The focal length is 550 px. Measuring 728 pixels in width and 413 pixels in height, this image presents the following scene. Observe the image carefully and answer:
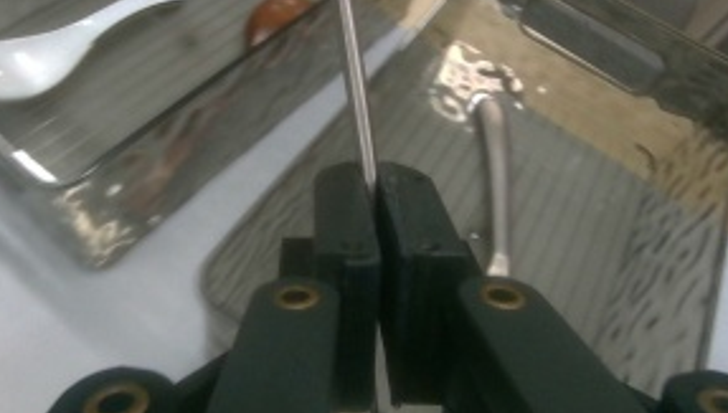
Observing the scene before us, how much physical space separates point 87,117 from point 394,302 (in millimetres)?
245

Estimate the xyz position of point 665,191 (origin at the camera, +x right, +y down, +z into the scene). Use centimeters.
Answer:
(16.5, -0.9, 31.6)

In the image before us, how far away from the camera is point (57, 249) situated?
0.772ft

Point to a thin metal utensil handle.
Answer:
(348, 57)

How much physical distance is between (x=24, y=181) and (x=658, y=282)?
10.48 inches

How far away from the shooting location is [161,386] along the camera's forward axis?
0.187 feet

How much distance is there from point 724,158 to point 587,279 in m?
0.09

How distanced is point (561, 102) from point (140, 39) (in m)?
0.26

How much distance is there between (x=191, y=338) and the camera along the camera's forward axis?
233mm

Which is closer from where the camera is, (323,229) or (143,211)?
(323,229)

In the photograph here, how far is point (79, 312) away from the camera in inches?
8.89

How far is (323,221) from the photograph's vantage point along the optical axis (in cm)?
8.4

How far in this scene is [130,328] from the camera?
0.23 metres

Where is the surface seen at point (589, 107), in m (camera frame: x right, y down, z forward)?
(0.139, -0.062, 0.350)

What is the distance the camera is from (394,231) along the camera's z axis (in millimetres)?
81

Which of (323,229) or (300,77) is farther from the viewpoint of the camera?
(300,77)

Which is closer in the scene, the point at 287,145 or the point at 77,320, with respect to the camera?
the point at 77,320

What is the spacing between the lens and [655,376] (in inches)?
8.68
